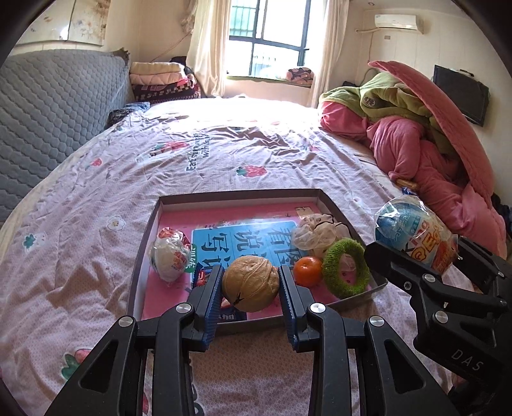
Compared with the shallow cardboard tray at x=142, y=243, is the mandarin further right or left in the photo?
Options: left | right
right
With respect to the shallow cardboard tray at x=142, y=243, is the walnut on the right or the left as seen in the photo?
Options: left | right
right
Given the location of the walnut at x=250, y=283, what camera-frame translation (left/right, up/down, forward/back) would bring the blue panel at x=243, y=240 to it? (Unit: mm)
12 millimetres to the right; 3 millimetres down; 190 millimetres back
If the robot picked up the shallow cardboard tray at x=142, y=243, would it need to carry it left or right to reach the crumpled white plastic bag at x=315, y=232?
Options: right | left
right
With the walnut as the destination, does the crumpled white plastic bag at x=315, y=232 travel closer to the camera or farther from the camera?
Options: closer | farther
closer
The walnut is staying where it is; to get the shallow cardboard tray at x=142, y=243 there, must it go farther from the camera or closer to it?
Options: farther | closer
closer
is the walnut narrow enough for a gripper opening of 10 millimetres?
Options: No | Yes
No
